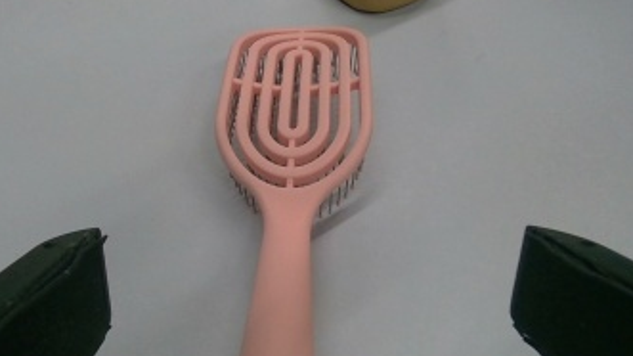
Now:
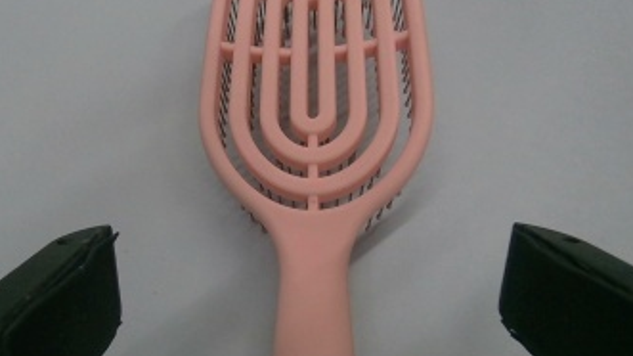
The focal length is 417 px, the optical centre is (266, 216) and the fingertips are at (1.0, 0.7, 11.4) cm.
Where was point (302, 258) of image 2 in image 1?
[280, 218]
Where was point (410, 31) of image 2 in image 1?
[360, 76]
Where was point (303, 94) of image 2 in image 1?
[287, 115]
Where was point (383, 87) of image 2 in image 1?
[341, 112]
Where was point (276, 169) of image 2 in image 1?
[265, 160]
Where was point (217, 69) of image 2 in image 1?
[229, 96]
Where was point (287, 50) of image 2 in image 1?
[278, 86]
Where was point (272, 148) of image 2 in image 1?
[264, 147]
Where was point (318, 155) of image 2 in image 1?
[295, 152]
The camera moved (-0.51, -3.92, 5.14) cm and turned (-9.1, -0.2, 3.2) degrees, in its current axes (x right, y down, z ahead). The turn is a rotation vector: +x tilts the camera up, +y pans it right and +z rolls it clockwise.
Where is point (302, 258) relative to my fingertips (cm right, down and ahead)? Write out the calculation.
Same point in image 1: (280, 218)
Lens distortion: small
Corrected for the turn = (280, 218) rotated by (9.1, 0.2, -3.2) degrees = (280, 150)
Parallax in y = 150 − 258 = -108 px
Pixels from centre = 150 − 216 = -66 px
Depth = (focal length × move down − pixels from centre × move ahead) / parallax = (417 × (-3.92) − (-66) × 5.14) / (-108) = (-1634.64 − (-339.24)) / (-108) = -1295.4 / (-108) = 12.0 cm
Right of the camera = (x − centre x) × depth / focal length = (302 − 266) × 12.0 / 417 = 1.0 cm
Down from the camera = (y − centre y) × depth / focal length = (258 − 216) × 12.0 / 417 = 1.2 cm
From the fingertips = (right, down, depth) − fingertips = (1.0, 1.2, 12.0) − (1.0, 0.7, 11.4) = (0.0, 0.5, 0.6) cm
Would closing now pinch that exact spot? yes
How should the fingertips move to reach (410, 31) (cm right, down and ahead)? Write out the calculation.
Same point in image 1: (360, 76)
Lens distortion: small
Corrected for the turn = (360, 76) rotated by (9.1, 0.2, -3.2) degrees = (358, -8)
Parallax in x = 358 − 410 = -52 px
Pixels from centre = 358 − 266 = 92 px
Depth = (focal length × move right − pixels from centre × move ahead) / parallax = (417 × (-0.51) − 92 × 5.14) / (-52) = (-212.67 − 472.88) / (-52) = -685.55 / (-52) = 13.2 cm
Right of the camera = (x − centre x) × depth / focal length = (410 − 266) × 13.2 / 417 = 4.6 cm
Down from the camera = (y − centre y) × depth / focal length = (31 − 216) × 13.2 / 417 = -5.9 cm
From the fingertips = (right, down, depth) − fingertips = (4.6, -5.9, 13.2) − (1.0, 0.7, 11.4) = (3.6, -6.6, 1.8) cm
Would closing now pinch that exact spot? no
